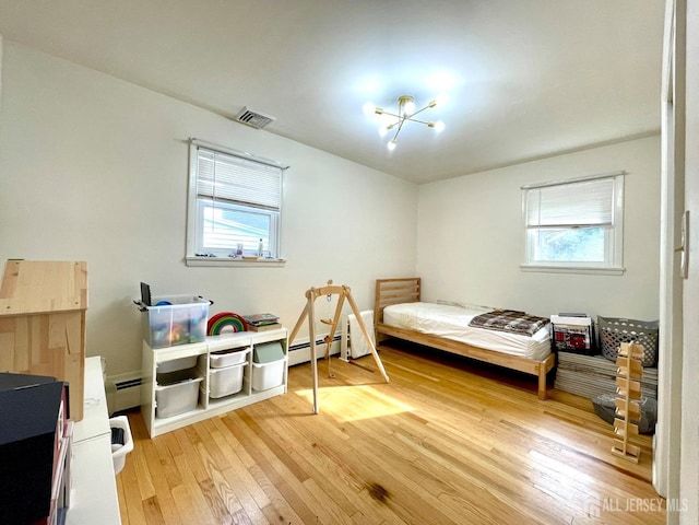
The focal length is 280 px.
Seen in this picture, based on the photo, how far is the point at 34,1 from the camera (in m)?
1.42

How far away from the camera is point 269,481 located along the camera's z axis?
1.53m

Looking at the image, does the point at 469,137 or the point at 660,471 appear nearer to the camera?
the point at 660,471

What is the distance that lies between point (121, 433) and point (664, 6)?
3141mm

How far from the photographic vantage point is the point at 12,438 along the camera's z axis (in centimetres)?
39

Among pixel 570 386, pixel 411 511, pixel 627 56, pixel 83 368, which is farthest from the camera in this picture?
pixel 570 386

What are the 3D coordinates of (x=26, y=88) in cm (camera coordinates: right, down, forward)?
(-204, -110, 176)

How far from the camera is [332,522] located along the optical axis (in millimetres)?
1309

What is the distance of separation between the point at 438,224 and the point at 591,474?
3249 millimetres

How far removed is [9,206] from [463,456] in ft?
10.6

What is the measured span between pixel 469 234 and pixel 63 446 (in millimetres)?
4159

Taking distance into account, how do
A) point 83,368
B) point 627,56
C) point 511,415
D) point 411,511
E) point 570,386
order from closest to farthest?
point 83,368, point 411,511, point 627,56, point 511,415, point 570,386

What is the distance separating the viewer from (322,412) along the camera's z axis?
2.21 meters

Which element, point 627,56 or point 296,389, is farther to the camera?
point 296,389

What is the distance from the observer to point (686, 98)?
1.63 feet

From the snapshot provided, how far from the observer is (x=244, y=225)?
277 centimetres

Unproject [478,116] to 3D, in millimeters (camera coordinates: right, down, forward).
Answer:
(1115, -1256, 2404)

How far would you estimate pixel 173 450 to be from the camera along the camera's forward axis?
1.76m

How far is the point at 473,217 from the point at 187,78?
11.7 ft

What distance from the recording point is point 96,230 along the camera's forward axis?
2.00 metres

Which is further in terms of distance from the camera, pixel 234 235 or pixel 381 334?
pixel 381 334

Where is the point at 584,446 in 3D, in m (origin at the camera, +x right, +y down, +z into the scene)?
(1.58, 1.24, 1.87)

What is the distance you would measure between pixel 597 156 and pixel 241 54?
3541 millimetres
